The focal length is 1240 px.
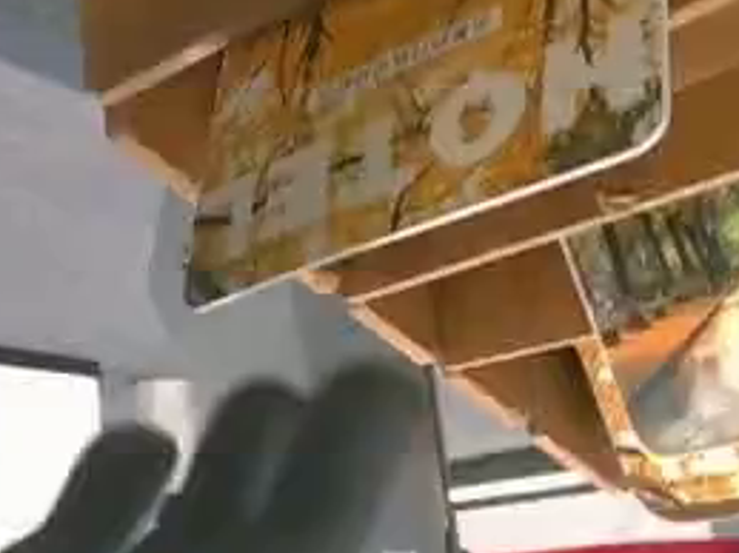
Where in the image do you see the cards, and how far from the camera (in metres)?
[452, 104], 0.124 metres

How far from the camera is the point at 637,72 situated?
0.365 ft

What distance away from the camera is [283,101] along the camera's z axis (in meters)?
0.142

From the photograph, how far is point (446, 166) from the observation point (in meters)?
0.120

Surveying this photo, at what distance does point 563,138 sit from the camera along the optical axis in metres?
0.112

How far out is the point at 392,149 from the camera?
12.6 centimetres
